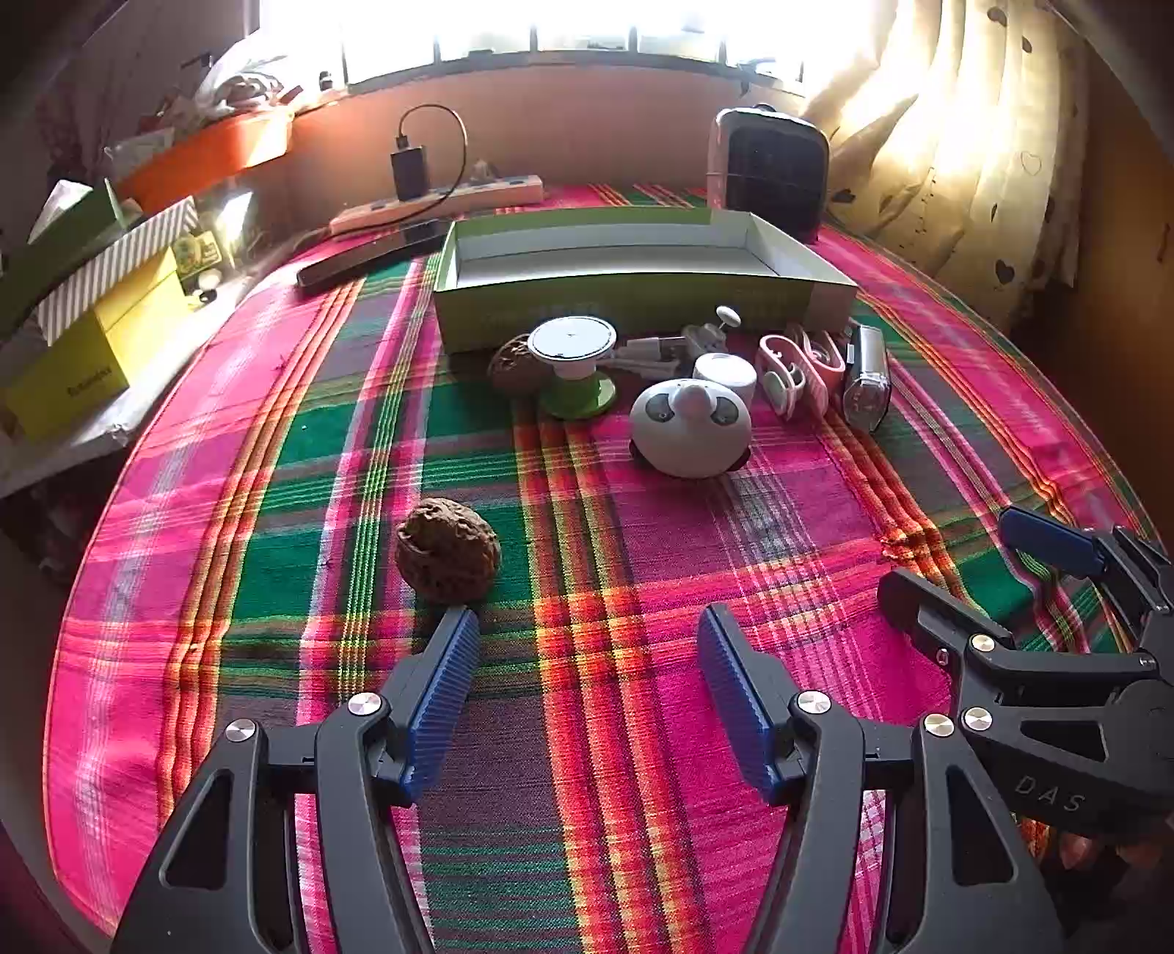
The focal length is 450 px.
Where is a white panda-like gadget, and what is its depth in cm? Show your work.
Location: (690, 430)
Edges: (630, 428), (751, 428)
Apparent span = 751 - 630 = 121 px
Actual span ≈ 4.5 cm
Depth = focal length * actual span / apparent span = 450 * 4.5 / 121 = 16.7 cm
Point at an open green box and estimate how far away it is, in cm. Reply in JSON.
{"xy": [638, 293], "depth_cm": 20.5}
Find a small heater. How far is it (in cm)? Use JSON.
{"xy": [771, 169], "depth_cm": 30.6}
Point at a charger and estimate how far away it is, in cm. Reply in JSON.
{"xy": [409, 175], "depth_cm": 39.6}
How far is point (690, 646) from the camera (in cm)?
12.1
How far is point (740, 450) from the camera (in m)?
0.16
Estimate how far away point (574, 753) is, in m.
0.10
